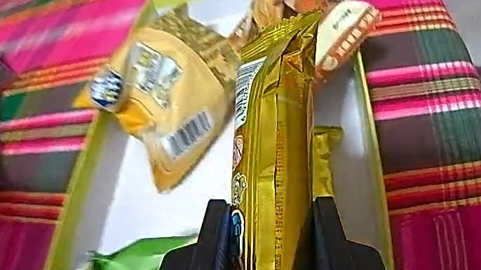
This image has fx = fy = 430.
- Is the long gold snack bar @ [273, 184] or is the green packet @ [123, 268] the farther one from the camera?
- The green packet.
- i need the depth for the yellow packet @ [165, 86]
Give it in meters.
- 0.232m.
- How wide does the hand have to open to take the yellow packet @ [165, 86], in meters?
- 0.077m.
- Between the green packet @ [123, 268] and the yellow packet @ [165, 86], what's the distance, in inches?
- 4.3in.
